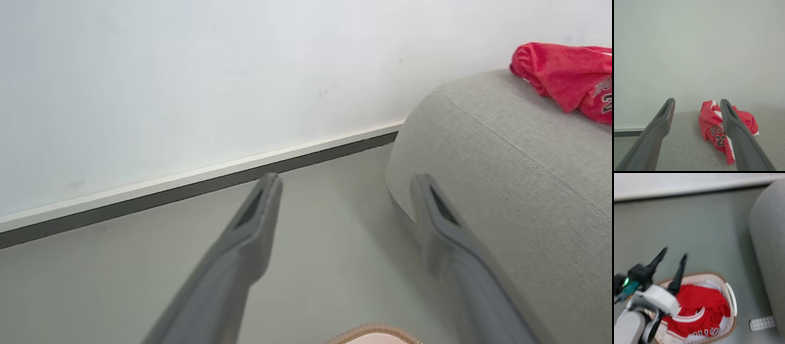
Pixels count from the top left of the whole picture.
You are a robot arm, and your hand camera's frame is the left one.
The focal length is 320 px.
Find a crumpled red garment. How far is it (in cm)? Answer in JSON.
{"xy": [587, 83], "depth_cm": 41.1}
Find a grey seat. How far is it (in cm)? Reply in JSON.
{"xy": [574, 222], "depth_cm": 36.7}
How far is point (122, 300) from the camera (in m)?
0.520
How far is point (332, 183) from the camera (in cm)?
79.3
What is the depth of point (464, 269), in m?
0.071
